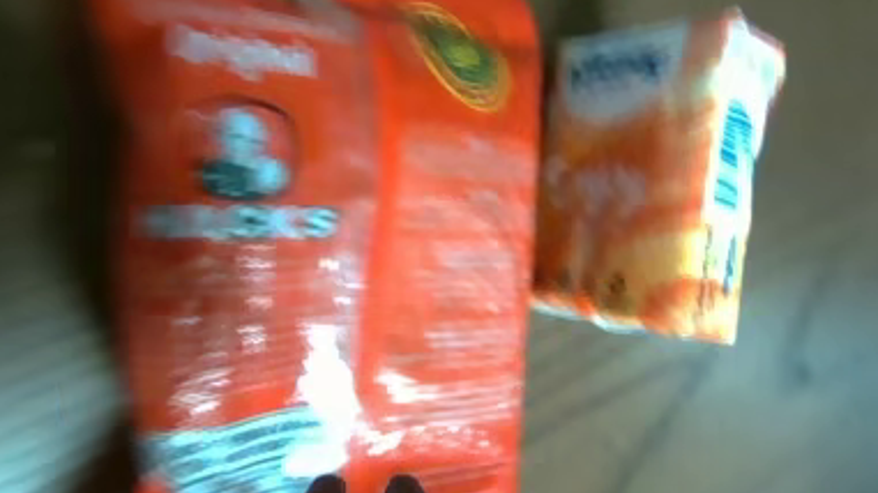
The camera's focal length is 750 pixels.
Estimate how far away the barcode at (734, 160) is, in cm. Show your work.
Actual size ≈ 2.5 cm
Endpoints: (726, 210), (743, 106)
Size in the image = sqrt((743 - 726)^2 + (210 - 106)^2) = 105 px
Depth = focal length * actual size / size in the image = 750 * 2.5 / 105 = 17.9 cm
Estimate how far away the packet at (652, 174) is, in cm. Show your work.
Actual size ≈ 7.4 cm
Endpoints: (627, 329), (678, 22)
Size in the image = sqrt((678 - 627)^2 + (329 - 22)^2) = 311 px
Depth = focal length * actual size / size in the image = 750 * 7.4 / 311 = 17.8 cm
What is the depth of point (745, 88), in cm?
17.1
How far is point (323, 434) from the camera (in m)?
0.14
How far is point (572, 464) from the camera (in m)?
0.23
